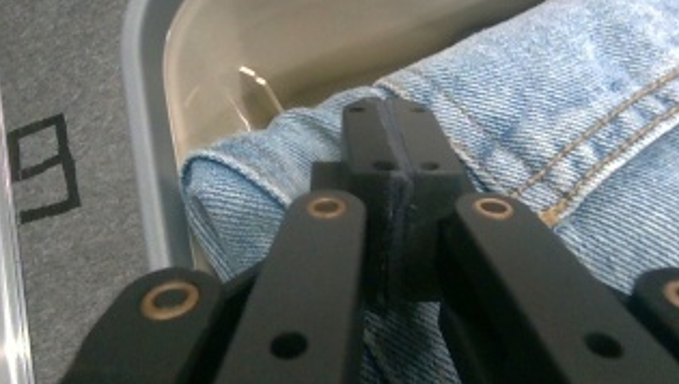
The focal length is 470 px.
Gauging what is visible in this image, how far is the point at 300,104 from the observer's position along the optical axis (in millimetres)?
183

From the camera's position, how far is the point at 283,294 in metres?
0.062

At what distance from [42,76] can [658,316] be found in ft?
3.803

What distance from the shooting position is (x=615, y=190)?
0.107 meters

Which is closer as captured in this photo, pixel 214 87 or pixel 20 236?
pixel 214 87

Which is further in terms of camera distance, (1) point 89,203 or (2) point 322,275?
(1) point 89,203

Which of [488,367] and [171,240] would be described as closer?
[488,367]

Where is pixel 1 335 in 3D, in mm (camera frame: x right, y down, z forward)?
(-605, 257, 850)

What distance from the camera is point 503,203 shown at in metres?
0.082

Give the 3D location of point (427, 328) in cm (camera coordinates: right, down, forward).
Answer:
(1.8, 2.8, 9.4)

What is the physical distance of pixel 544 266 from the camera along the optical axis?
6.6cm

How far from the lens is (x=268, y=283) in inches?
2.48

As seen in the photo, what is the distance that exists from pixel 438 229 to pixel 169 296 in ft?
0.161

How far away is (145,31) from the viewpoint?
10.4cm

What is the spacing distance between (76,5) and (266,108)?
1.067 metres

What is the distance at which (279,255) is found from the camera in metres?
0.069

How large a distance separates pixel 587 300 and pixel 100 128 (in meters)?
1.024

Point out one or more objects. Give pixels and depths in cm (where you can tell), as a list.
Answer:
- tub [218, 44]: 13.3 cm
- jeans [649, 108]
